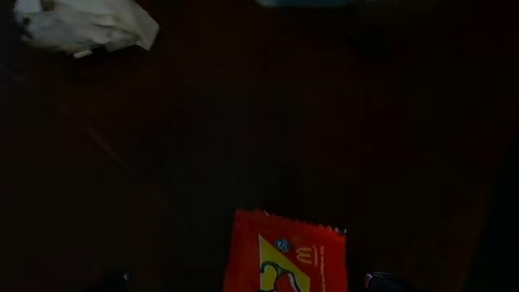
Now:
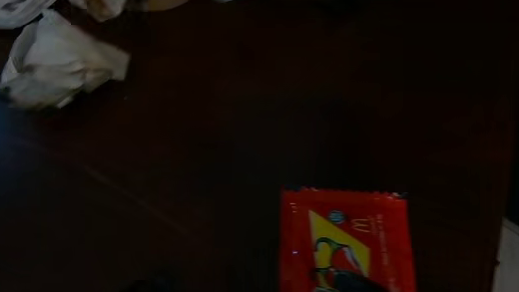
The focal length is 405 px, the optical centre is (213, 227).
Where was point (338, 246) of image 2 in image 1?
moved
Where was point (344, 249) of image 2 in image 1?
moved
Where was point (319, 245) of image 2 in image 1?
moved
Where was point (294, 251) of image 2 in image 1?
moved
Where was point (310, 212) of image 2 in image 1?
moved
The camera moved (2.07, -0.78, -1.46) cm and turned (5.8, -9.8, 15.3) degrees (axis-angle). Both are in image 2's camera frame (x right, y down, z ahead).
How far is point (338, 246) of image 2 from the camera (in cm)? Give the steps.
Same point in image 1: it moved, so can't triangulate
Depth ≈ 11.3 cm
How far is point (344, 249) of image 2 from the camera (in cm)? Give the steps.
Same point in image 1: it moved, so can't triangulate
Depth ≈ 11.2 cm
